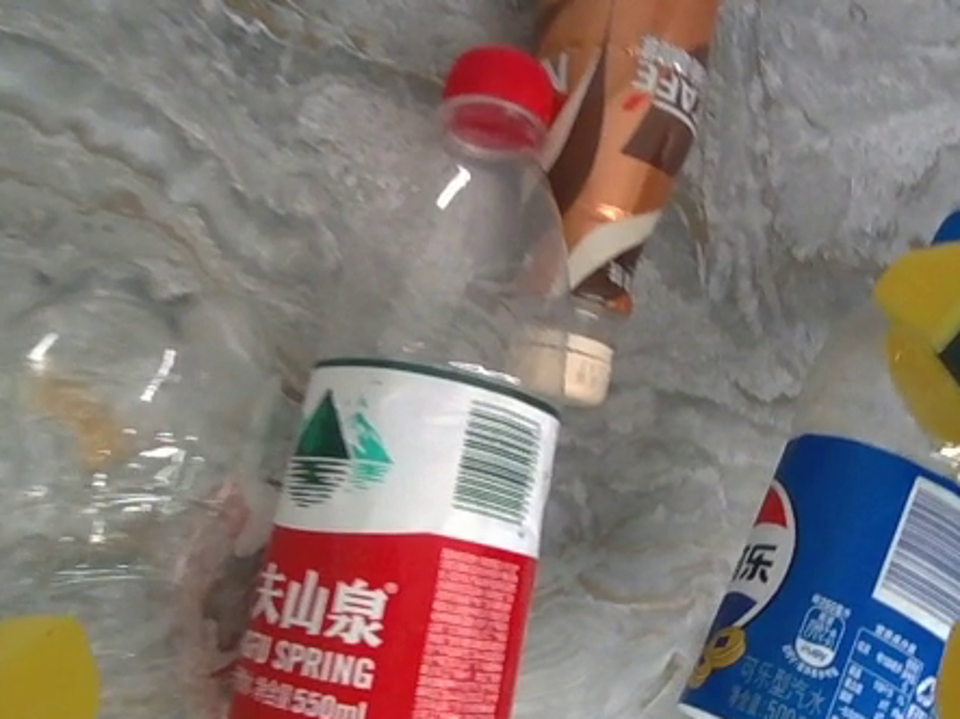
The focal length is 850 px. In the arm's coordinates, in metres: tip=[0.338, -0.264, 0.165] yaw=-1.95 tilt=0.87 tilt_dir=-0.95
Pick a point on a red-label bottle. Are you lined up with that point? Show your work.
Red-label bottle: pixel (388, 583)
Spot straight below the gripper: (199, 606)
Error right in the picture ≈ 0.026 m
Error up in the picture ≈ 0.007 m
Picture right, in the arm's axes = (cos(yaw), sin(yaw)) = (cos(-1.95), sin(-1.95)) = (-0.370, -0.929)
Picture up, in the arm's axes = (-sin(yaw), cos(yaw)) = (0.929, -0.370)
Move = error right * picture right + error up * picture up = 0.026 * (-0.370, -0.929) + 0.007 * (0.929, -0.370) = (-0.003, -0.027) m
Goal = tip + move = (0.338, -0.264) + (-0.003, -0.027) = (0.335, -0.291) m
Length of the move = sqrt((-0.003)^2 + (-0.027)^2) = 0.027 m
Lined up (within 0.02 m)? 0.027 >= 0.02, so no
